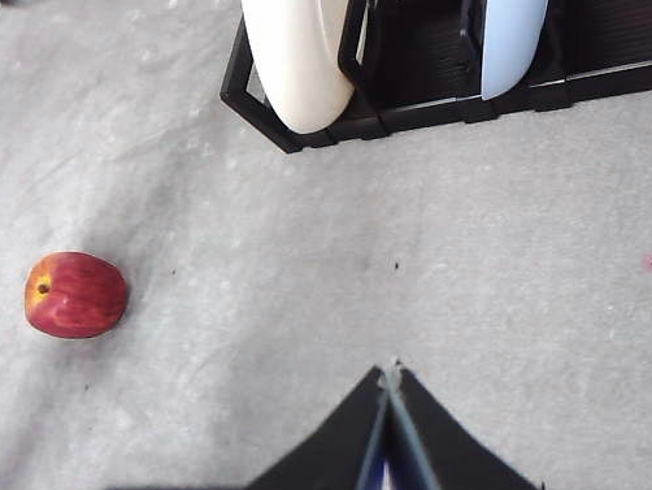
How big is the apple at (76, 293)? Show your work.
Actual span ≈ 6.9 cm
Opposite edges: (76, 252), (76, 337)
Apparent span = 337 - 252 = 85 px
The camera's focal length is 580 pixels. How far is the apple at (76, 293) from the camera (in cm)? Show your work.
Depth = focal length · actual span / apparent span = 580 · 6.9 / 85 = 47.1 cm
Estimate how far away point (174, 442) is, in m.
0.432
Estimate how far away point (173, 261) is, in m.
0.504
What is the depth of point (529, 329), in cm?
34.0
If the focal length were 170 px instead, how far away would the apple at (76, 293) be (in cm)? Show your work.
Depth = focal length · actual span / apparent span = 170 · 6.9 / 85 = 13.8 cm
